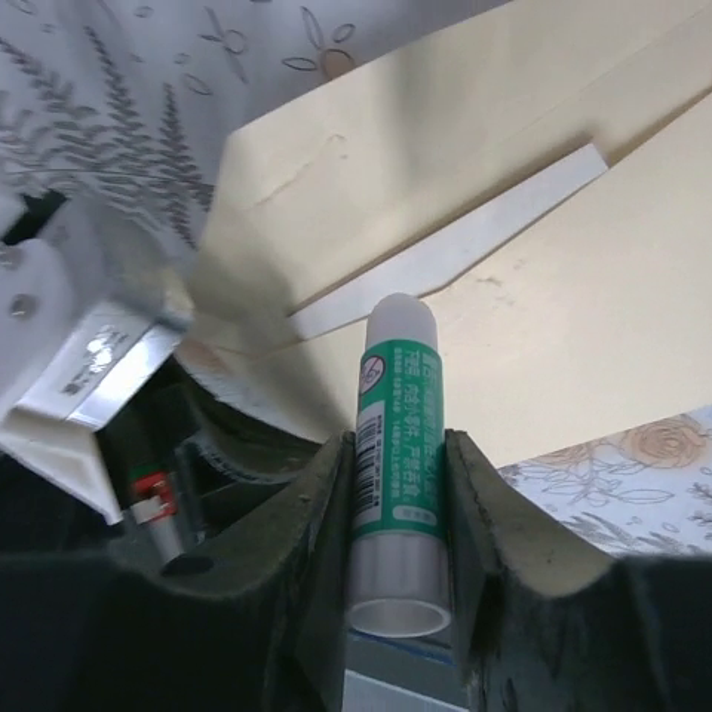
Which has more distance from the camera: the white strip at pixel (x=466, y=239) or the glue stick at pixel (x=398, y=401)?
the white strip
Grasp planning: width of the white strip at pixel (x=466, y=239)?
15 millimetres
